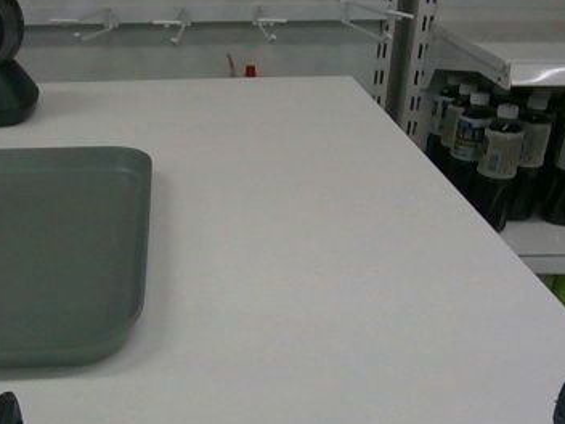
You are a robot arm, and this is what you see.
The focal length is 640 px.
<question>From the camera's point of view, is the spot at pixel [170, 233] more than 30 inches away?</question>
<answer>no</answer>
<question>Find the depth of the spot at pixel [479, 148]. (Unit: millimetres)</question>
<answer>1126 millimetres</answer>
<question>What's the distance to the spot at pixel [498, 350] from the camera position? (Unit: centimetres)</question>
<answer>32.5 centimetres</answer>
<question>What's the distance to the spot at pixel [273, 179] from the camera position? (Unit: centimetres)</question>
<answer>51.4 centimetres</answer>
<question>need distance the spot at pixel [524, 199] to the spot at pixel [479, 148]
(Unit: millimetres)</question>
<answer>125 millimetres</answer>
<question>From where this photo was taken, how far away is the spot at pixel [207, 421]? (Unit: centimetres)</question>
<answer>26.8 centimetres</answer>
